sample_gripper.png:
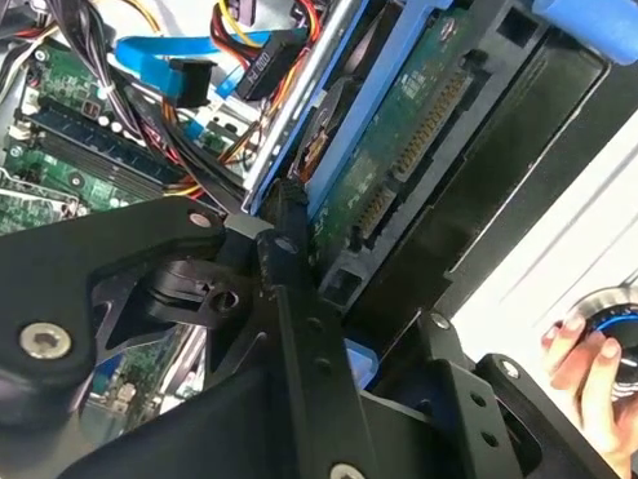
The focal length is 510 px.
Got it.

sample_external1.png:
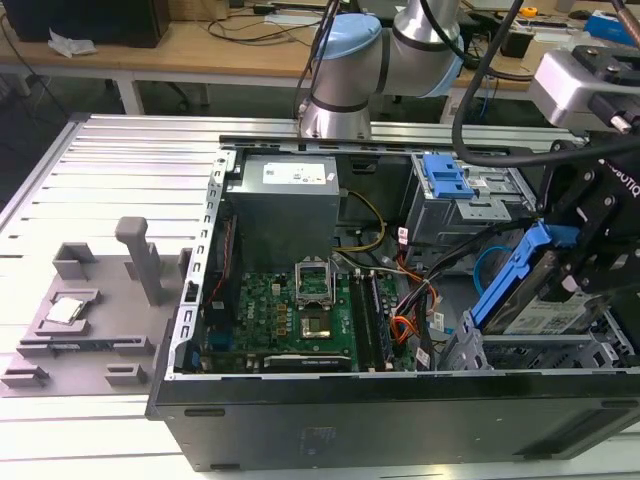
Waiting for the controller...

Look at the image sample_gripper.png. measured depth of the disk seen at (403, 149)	4.4 inches.
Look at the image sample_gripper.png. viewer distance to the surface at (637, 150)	14.7 inches.
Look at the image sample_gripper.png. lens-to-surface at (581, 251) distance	16.3 inches.
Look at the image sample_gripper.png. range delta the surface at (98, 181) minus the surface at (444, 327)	9.5 inches.
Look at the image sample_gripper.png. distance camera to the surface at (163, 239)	3.8 inches.
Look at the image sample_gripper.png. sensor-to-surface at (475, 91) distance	4.0 inches.
